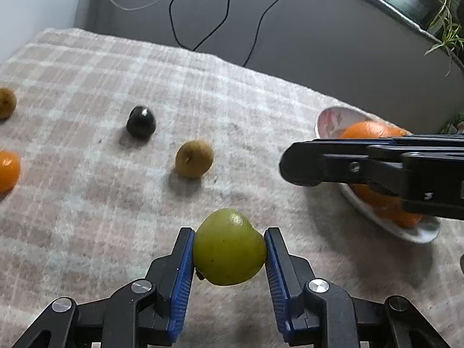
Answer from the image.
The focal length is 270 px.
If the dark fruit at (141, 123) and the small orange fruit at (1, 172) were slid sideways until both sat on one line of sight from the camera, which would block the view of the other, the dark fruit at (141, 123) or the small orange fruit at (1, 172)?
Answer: the small orange fruit
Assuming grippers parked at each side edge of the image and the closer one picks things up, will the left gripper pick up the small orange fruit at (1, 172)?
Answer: yes
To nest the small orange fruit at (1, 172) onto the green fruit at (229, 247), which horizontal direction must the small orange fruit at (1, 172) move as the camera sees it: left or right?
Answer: right
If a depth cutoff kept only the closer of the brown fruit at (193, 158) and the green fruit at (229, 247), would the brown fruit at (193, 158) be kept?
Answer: no
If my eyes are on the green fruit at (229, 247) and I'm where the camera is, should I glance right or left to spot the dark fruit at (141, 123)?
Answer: left
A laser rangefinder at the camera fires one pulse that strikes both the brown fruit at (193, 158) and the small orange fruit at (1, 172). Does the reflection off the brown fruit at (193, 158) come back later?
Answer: yes
